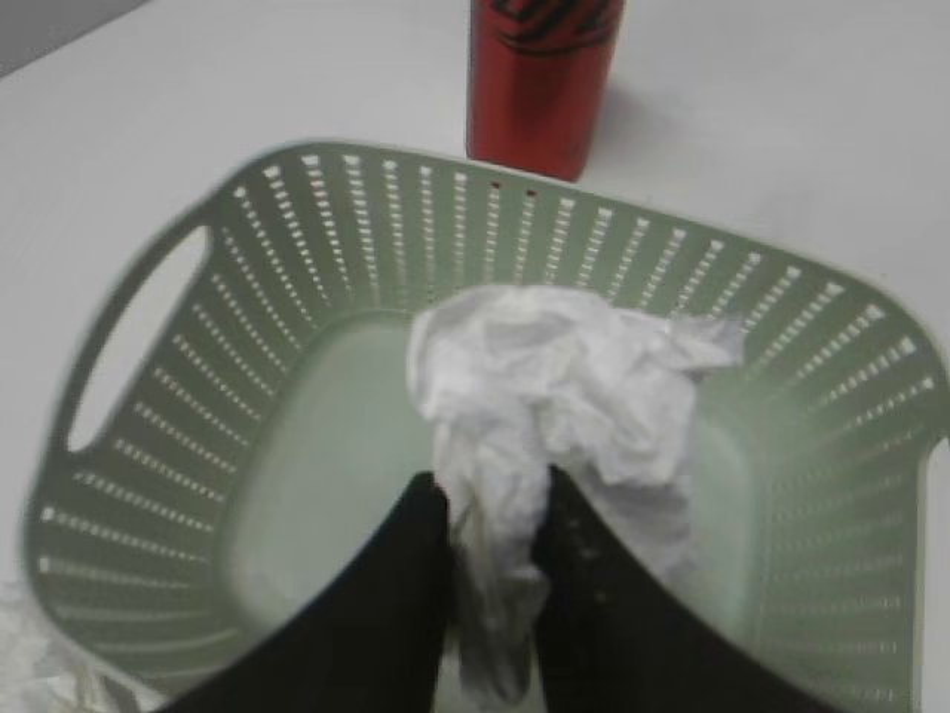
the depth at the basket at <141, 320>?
about 28.3 centimetres
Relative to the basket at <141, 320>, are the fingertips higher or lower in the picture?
lower
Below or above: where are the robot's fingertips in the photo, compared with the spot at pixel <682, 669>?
above
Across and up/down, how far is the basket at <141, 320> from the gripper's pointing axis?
left 13.2 centimetres, then down 2.5 centimetres
